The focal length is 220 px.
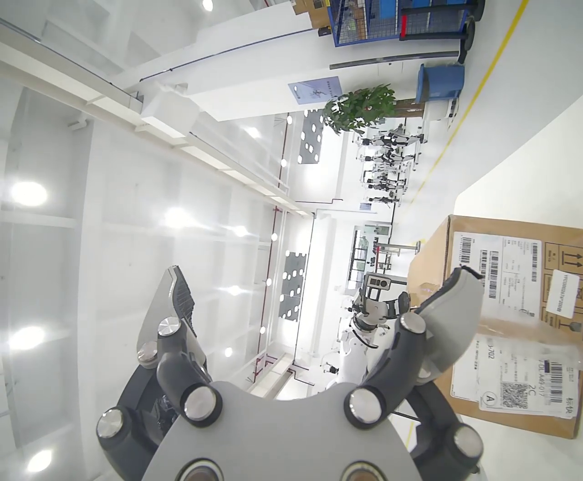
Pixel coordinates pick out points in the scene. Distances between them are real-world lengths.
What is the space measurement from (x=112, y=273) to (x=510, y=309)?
4010mm

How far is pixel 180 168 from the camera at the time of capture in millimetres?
3946

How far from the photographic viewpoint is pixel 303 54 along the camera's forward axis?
9.136 ft

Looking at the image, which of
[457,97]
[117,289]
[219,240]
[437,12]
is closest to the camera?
[437,12]

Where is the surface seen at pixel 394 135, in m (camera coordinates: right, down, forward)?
(2.076, -2.104, 4.241)

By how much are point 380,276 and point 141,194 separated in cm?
388.7

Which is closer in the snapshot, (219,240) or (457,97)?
(457,97)

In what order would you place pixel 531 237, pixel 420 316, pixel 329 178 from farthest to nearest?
pixel 329 178 → pixel 531 237 → pixel 420 316

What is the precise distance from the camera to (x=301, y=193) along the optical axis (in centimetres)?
628.9

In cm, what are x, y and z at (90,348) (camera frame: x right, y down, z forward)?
(-263.6, 139.0, 293.8)

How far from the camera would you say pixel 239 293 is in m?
5.174

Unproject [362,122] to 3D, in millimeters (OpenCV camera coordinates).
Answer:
(1067, -1705, 3094)

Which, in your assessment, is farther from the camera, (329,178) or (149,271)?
(329,178)

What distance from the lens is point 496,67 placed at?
1662 mm

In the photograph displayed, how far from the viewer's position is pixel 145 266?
11.617ft

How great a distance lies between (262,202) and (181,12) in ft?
12.648

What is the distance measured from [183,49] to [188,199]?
2.444 m

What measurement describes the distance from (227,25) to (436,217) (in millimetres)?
4164

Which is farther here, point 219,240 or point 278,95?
point 219,240

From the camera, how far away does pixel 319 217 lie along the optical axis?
19.994 ft

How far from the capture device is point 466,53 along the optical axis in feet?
7.457

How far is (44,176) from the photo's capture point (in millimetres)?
2515

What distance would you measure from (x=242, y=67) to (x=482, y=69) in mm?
2864
